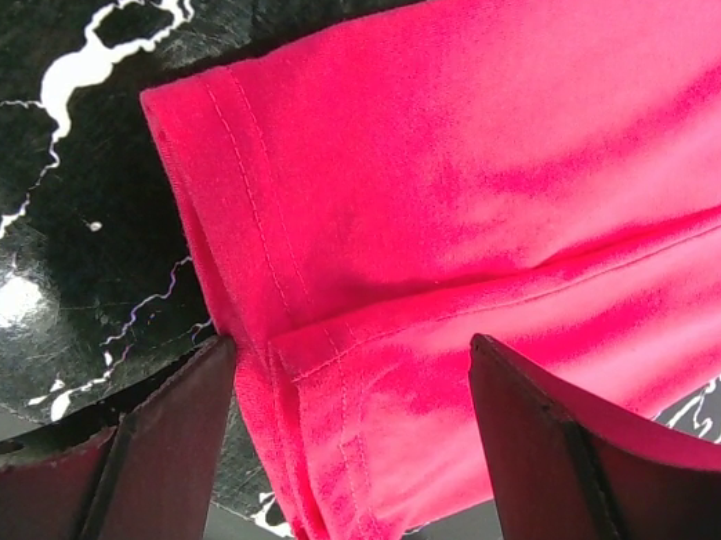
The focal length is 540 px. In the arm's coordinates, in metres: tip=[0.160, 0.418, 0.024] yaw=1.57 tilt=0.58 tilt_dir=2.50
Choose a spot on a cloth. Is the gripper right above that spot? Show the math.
Cloth: pixel (537, 160)
Going straight down, the gripper lands at: (345, 348)
Offset right in the picture ≈ 0.065 m
Offset up in the picture ≈ 0.045 m
Picture right, in the arm's axes = (cos(yaw), sin(yaw)) = (cos(1.57), sin(1.57)) = (0.001, 1.000)
Picture up, in the arm's axes = (-sin(yaw), cos(yaw)) = (-1.000, 0.001)
Move = offset right · picture right + offset up · picture up = 0.065 · (0.001, 1.000) + 0.045 · (-1.000, 0.001) = (-0.045, 0.065) m
Goal = tip + move = (0.160, 0.418) + (-0.045, 0.065) = (0.115, 0.483) m
Distance to move = √((-0.045)² + 0.065²) = 0.079 m
Lined up (within 0.02 m)? 0.079 ≥ 0.02, so no
